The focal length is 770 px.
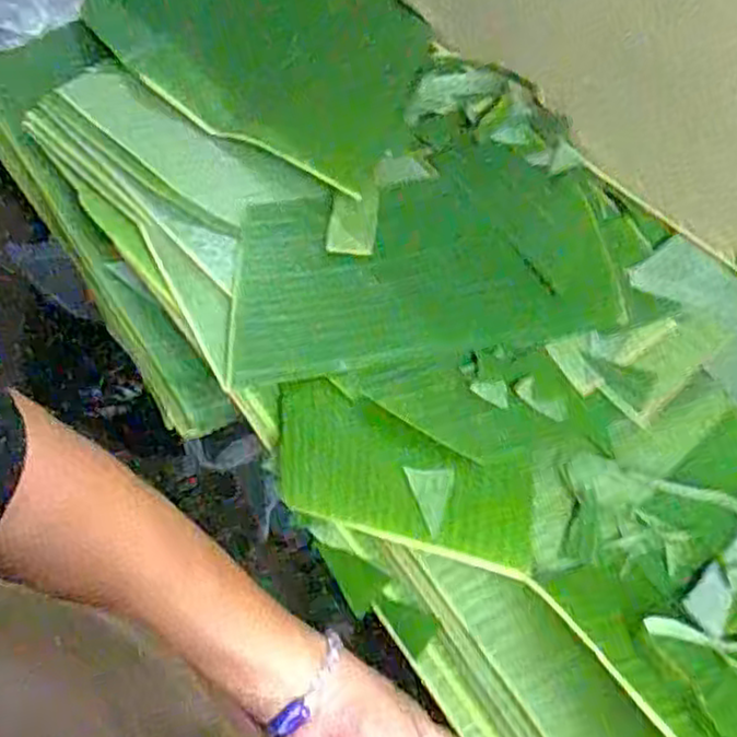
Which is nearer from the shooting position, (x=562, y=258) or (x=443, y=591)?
(x=443, y=591)

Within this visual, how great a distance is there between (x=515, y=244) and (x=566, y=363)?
109 mm

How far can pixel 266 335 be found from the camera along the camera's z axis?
561 mm

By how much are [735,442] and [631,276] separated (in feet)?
0.503

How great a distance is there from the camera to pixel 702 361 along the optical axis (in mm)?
597

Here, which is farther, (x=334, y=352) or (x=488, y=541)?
(x=334, y=352)

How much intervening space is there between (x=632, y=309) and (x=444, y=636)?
0.964 ft

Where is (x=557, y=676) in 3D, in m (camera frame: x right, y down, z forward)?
(0.123, 0.201, 0.505)

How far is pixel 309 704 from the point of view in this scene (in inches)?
17.61

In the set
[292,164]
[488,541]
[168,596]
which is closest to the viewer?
[168,596]

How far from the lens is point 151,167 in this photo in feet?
2.002

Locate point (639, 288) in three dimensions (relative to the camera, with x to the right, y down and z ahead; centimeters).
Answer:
(22.0, -6.5, 62.7)

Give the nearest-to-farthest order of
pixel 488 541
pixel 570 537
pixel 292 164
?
pixel 488 541 → pixel 570 537 → pixel 292 164

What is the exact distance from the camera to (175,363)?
58.2 centimetres

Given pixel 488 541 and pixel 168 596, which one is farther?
pixel 488 541

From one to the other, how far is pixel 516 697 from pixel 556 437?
179 mm

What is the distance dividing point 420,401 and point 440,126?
10.43 inches

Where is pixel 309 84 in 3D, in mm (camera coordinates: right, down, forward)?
(-63, -306, 832)

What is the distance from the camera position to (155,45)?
2.683ft

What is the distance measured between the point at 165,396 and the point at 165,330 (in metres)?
0.050

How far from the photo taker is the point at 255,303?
1.867 feet

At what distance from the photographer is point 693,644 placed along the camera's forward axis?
494 mm

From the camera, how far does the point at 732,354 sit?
1.947ft
